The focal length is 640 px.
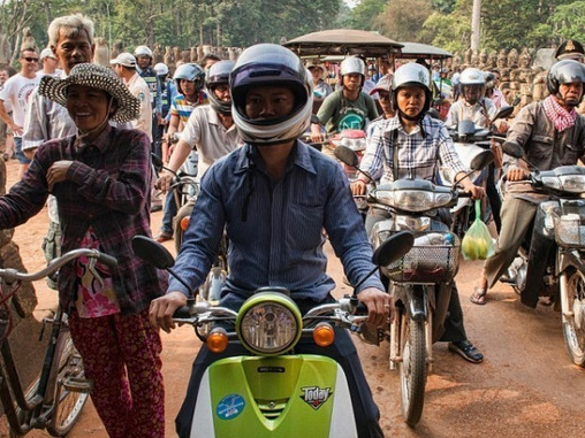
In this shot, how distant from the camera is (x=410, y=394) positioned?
142 inches

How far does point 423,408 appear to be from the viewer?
380cm

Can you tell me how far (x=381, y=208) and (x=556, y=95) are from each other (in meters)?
1.78

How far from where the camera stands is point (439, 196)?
373 centimetres

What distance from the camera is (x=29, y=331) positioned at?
4.14 m

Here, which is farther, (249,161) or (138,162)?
(138,162)

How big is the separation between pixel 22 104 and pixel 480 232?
5475 mm

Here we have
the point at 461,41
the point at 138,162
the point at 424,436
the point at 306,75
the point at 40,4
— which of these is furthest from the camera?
the point at 461,41

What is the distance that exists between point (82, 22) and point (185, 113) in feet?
12.5

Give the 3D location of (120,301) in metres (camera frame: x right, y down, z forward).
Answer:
(-0.78, 0.38, 2.97)

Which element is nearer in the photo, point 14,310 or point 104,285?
point 104,285

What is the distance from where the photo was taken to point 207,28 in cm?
3955

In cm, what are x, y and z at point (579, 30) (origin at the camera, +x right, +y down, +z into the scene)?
(1337, -879, 2933)

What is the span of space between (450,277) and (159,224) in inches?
224

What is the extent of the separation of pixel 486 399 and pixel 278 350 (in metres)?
2.50

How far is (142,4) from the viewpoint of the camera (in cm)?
3379

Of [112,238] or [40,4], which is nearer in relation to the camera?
[112,238]

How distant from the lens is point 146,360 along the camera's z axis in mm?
3077

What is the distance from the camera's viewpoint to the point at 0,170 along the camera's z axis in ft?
12.8

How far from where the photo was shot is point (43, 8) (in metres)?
28.4

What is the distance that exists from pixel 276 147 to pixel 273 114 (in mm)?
170

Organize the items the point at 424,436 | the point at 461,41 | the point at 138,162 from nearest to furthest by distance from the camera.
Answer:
the point at 138,162
the point at 424,436
the point at 461,41

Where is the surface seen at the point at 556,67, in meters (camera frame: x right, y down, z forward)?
(1.99, -1.14, 4.75)
